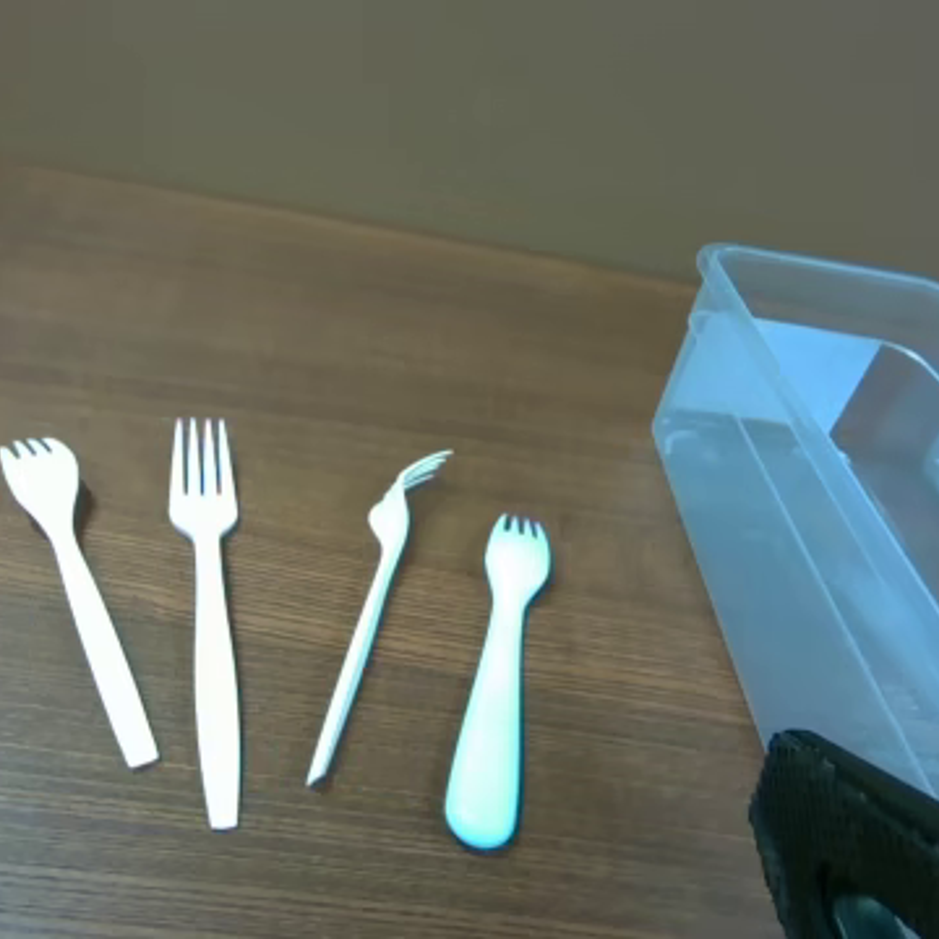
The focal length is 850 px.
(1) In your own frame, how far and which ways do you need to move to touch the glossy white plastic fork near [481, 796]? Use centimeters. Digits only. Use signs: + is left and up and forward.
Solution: [-3.7, -13.2, +11.9]
